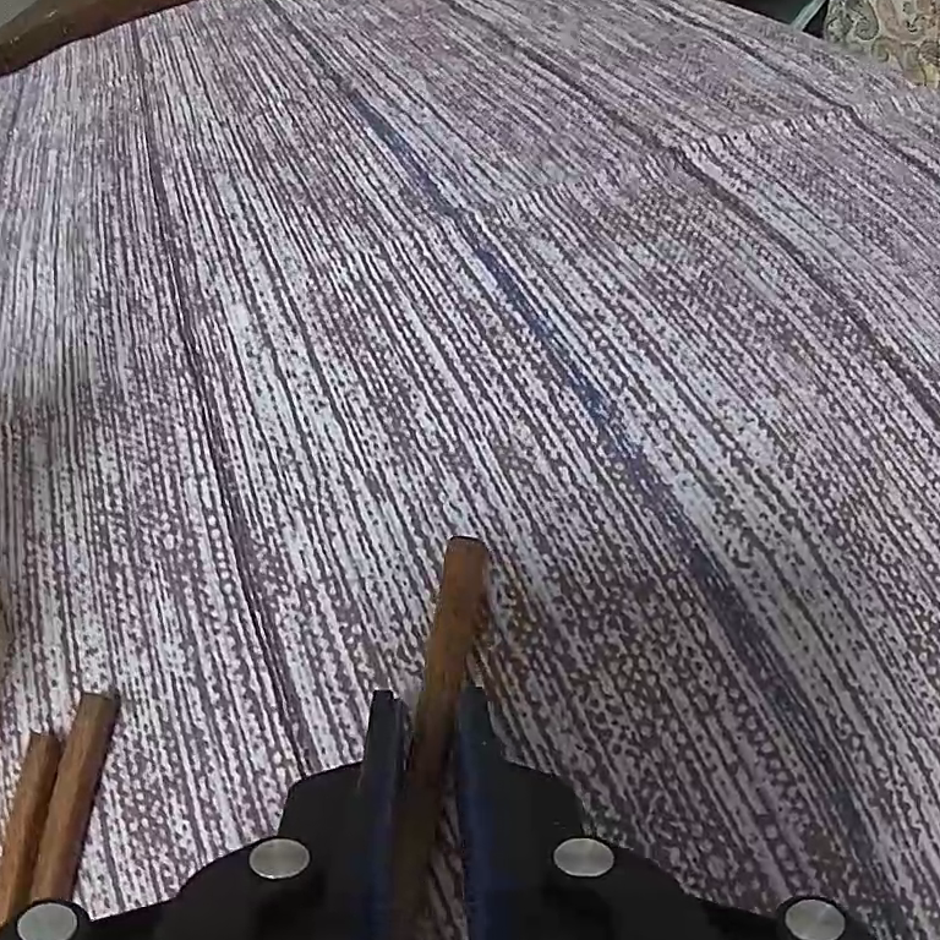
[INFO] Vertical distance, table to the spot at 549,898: 43 millimeters.
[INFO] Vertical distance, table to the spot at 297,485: 0 millimeters.
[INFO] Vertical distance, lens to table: 130 millimeters.
